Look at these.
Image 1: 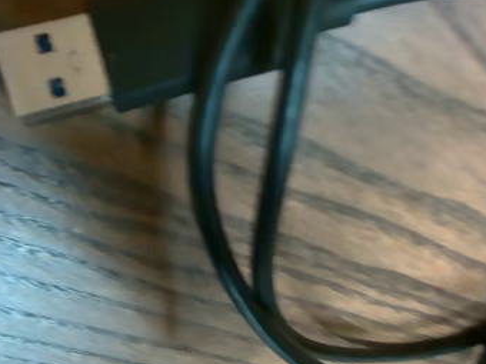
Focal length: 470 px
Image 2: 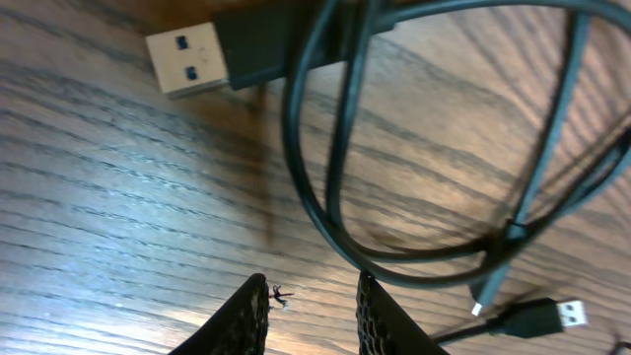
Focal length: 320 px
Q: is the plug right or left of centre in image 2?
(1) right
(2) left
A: 2
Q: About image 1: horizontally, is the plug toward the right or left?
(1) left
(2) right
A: 1
